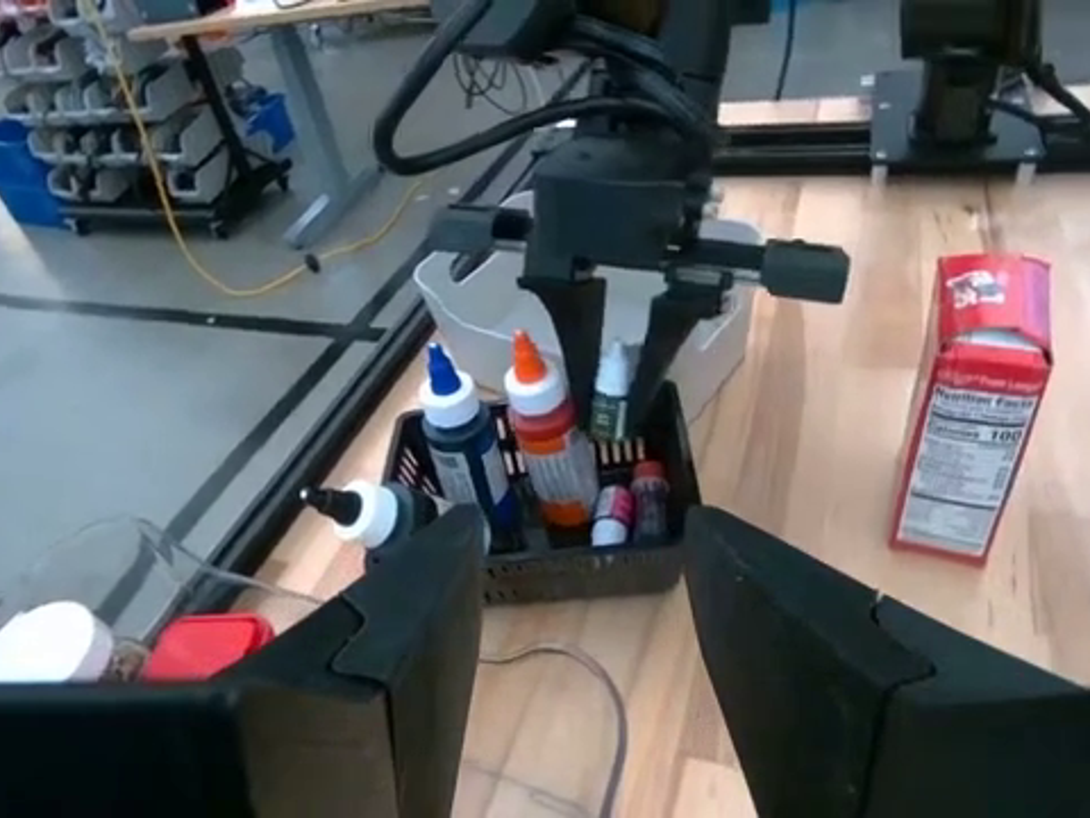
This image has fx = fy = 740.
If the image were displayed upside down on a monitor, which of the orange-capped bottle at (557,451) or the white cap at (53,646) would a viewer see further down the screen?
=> the orange-capped bottle
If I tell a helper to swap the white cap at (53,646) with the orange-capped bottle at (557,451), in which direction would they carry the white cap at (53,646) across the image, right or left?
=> right
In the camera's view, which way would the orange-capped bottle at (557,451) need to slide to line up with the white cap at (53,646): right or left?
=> left
